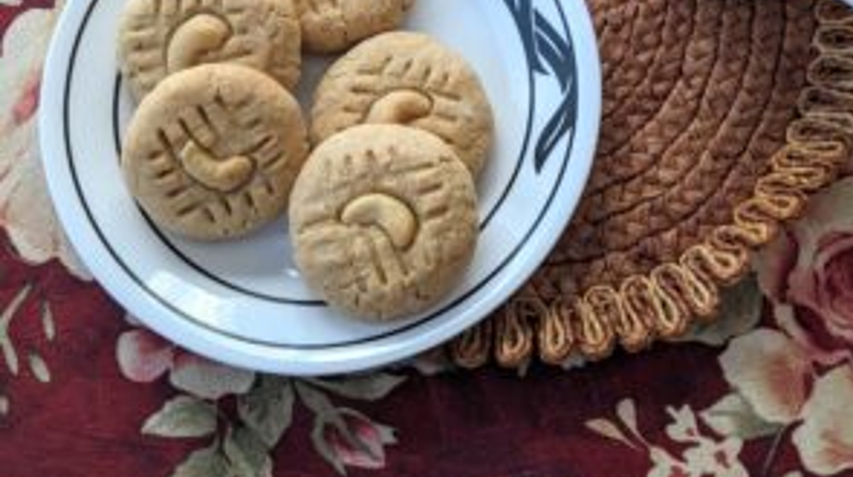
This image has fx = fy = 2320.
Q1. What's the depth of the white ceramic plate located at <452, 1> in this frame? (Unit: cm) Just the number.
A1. 72.9

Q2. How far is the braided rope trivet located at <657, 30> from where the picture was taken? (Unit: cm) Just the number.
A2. 74.4

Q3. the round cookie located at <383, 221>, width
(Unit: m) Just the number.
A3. 0.057

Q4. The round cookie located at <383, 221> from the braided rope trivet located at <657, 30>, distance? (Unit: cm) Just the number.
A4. 12.7

